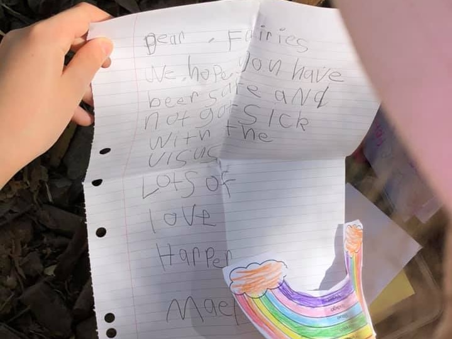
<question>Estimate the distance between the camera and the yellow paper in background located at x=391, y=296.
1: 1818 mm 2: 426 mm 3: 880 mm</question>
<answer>3</answer>
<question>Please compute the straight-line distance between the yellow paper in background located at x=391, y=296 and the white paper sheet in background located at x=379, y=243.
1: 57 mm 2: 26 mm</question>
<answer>1</answer>
